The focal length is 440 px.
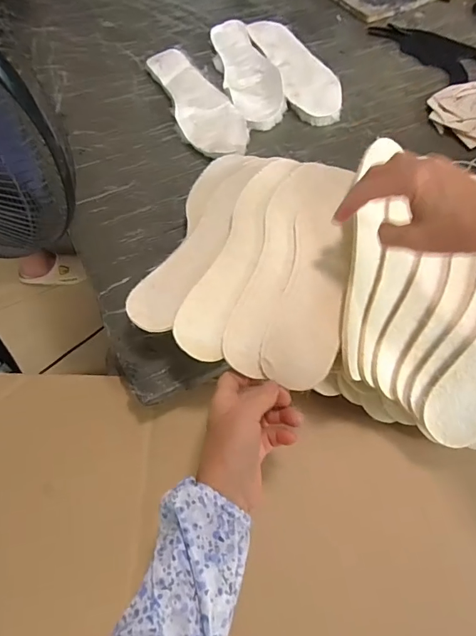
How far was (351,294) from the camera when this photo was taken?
405 mm

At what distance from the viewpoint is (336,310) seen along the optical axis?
0.405m

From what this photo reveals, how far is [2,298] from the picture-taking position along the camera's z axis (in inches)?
51.38

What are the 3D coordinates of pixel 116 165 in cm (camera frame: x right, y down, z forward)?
(-17.2, -21.6, 61.5)

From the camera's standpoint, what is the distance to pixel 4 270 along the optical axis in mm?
1291

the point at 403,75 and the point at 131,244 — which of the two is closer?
the point at 131,244

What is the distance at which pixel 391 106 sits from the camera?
0.685 meters

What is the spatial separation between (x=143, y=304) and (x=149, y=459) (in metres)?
0.163

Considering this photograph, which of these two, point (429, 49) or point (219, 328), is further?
point (429, 49)

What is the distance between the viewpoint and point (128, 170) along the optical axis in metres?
0.611

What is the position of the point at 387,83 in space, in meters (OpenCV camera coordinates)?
(0.249, -0.391, 0.719)

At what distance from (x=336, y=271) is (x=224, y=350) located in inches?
5.32

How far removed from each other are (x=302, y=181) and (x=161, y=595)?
0.418m

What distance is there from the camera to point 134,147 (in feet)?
2.092

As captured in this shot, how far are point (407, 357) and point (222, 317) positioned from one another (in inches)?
7.21

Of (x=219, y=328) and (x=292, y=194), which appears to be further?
(x=292, y=194)

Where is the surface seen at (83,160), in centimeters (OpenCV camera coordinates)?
(-21.8, -22.3, 61.4)

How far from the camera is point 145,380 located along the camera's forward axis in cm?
44.8

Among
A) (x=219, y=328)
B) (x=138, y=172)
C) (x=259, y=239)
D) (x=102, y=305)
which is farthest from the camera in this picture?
(x=138, y=172)

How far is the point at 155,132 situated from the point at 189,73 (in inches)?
5.56

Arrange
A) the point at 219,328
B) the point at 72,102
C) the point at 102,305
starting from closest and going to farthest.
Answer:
the point at 219,328 < the point at 102,305 < the point at 72,102

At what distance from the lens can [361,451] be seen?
48.1 centimetres

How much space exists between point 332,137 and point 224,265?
0.352m
